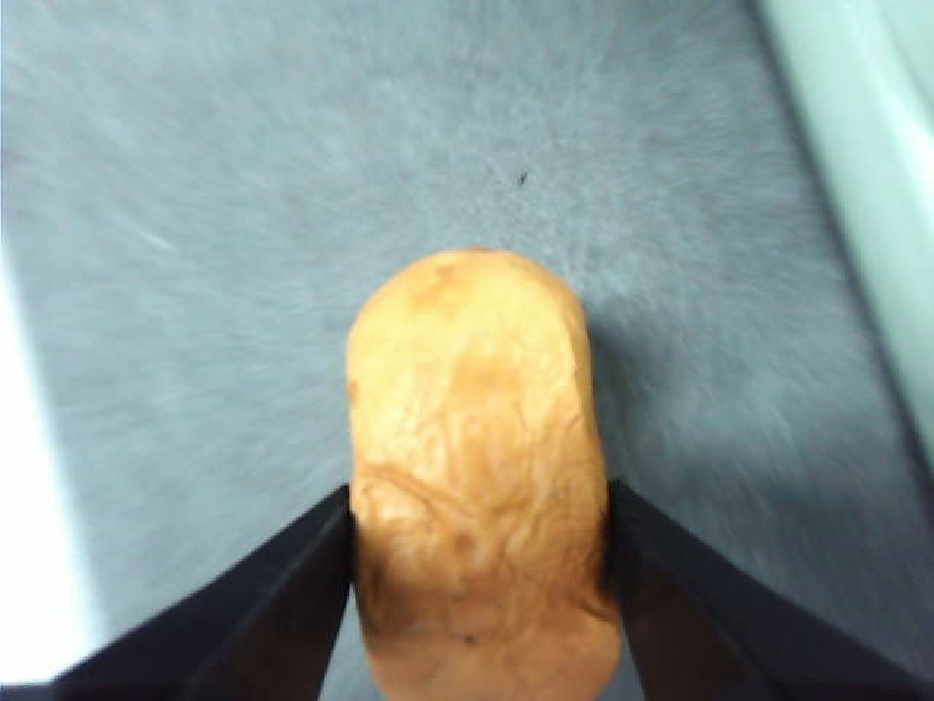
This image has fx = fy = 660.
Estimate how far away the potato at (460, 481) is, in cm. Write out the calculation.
True size ≈ 4.3 cm
Endpoints: (350, 491), (605, 468)
Apparent size = sqrt((605 - 350)^2 + (491 - 468)^2) = 256 px
Distance from the camera = focal length * true size / apparent size = 660 * 4.3 / 256 = 11.1 cm
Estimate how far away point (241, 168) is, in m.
0.18
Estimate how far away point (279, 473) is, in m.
0.17
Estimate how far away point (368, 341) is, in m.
0.11
